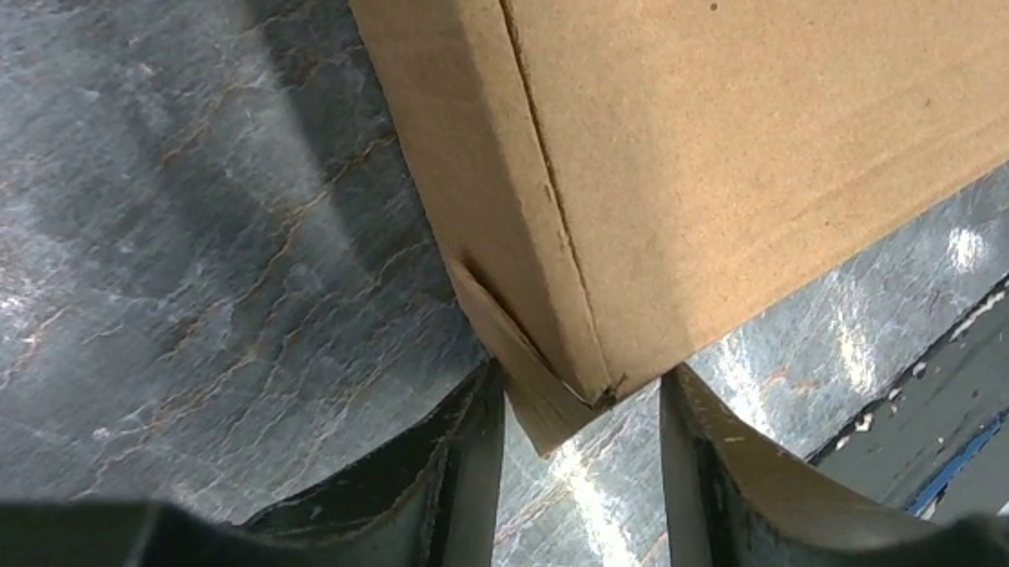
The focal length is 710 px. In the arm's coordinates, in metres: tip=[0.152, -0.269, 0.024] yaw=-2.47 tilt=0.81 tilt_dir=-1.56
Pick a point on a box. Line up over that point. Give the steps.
Box: at (678, 76)
Spot straight below the gripper: (538, 355)
Offset right in the picture ≈ -0.003 m
Offset up in the picture ≈ 0.061 m
Picture right, in the arm's axes = (cos(yaw), sin(yaw)) = (cos(-2.47), sin(-2.47)) = (-0.783, -0.622)
Picture up, in the arm's axes = (-sin(yaw), cos(yaw)) = (0.622, -0.783)
Move = offset right · picture right + offset up · picture up = -0.003 · (-0.783, -0.622) + 0.061 · (0.622, -0.783) = (0.040, -0.046) m
Goal = tip + move = (0.152, -0.269) + (0.040, -0.046) = (0.192, -0.315) m
Length of the move = √(0.040² + (-0.046)²) = 0.061 m
Already lined up (within 0.02 m)? 0.061 ≥ 0.02, so no
